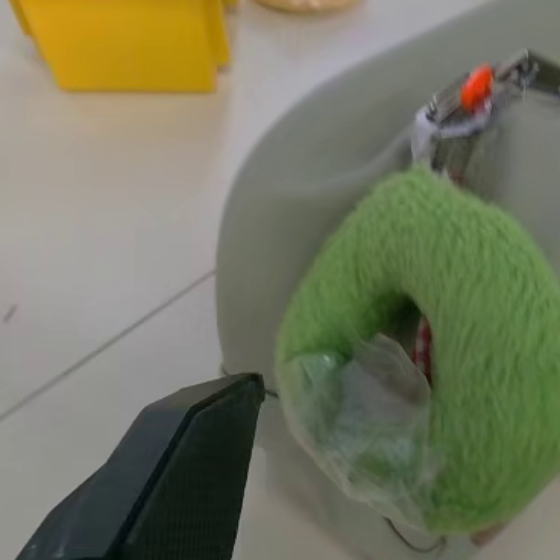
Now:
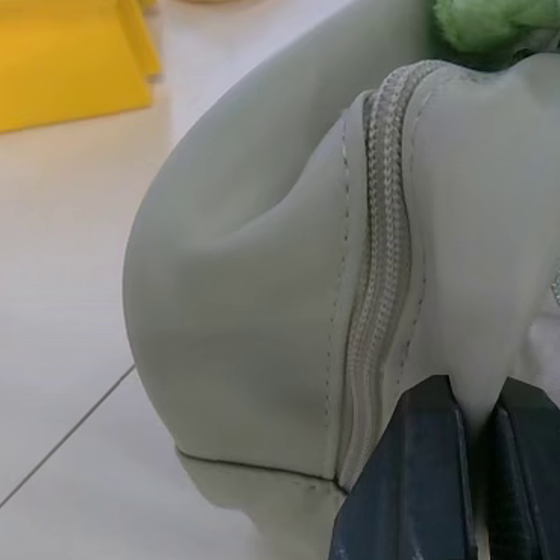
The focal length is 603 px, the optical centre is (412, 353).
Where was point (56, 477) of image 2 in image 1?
[67, 398]
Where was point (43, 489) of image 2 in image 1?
[53, 406]
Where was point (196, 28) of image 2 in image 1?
[269, 31]
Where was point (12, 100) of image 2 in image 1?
[92, 65]
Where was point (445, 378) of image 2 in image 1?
moved
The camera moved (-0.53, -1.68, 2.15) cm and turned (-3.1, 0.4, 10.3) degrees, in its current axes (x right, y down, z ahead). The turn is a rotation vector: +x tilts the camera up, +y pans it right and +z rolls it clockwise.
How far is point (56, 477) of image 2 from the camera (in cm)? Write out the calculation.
Same point in image 1: (67, 398)
Lens distortion: small
Corrected for the turn = (67, 398) rotated by (3.1, -0.4, -10.3) degrees = (74, 427)
Parallax in y = 427 - 477 = -50 px
Pixels from centre = 427 - 353 = 74 px
Depth = (focal length * move down - pixels from centre * move ahead) / parallax = (603 * (-1.68) - 74 * 2.15) / (-50) = (-1013.04 - 159.1) / (-50) = -1172.14 / (-50) = 23.4 cm
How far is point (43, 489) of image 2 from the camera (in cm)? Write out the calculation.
Same point in image 1: (53, 406)
Lens distortion: too large to triangulate
Depth by eye ≈ 23.0 cm
